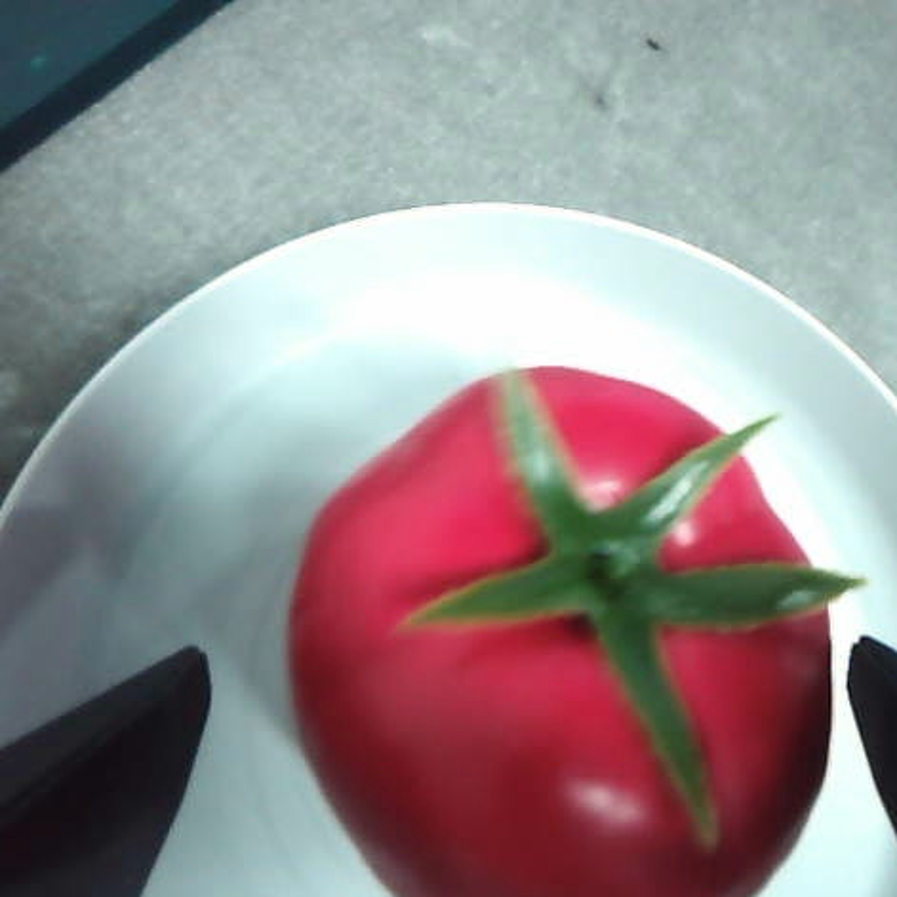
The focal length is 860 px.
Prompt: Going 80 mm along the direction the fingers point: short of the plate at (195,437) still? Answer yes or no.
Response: No

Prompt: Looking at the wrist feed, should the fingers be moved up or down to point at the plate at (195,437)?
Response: Up

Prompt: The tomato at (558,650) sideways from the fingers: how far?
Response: 2 mm to the right

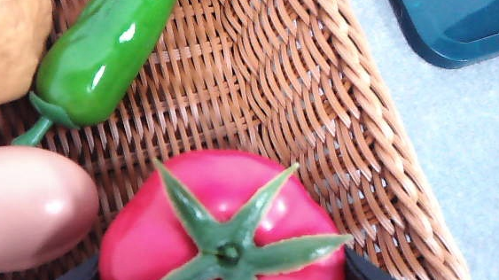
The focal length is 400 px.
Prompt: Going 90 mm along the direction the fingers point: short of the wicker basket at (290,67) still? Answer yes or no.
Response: No

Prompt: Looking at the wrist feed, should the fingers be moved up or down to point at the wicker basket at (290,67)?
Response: Up

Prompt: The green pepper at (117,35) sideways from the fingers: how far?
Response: 44 mm to the left

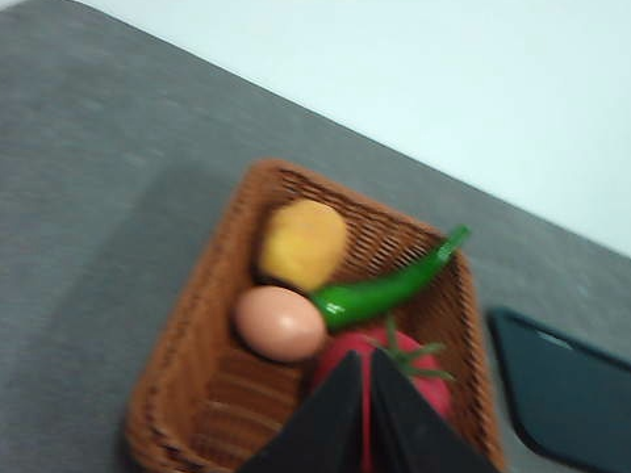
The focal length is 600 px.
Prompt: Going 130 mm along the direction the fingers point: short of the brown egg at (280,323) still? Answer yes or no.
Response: Yes

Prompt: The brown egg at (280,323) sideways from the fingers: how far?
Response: 52 mm to the left

